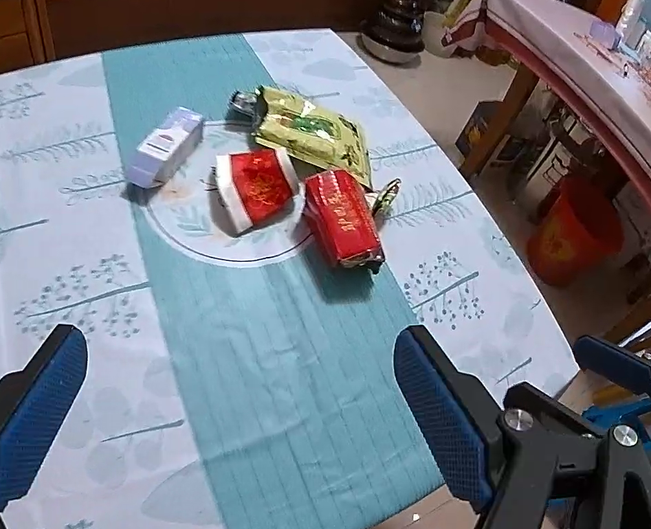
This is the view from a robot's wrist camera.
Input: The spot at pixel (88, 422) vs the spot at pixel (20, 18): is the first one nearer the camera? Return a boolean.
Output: true
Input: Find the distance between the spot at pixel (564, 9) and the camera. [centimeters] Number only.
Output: 116.0
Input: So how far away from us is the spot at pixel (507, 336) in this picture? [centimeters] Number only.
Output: 42.0
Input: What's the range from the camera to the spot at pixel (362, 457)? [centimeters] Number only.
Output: 32.1
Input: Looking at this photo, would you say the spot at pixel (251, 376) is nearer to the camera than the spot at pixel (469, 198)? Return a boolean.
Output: true
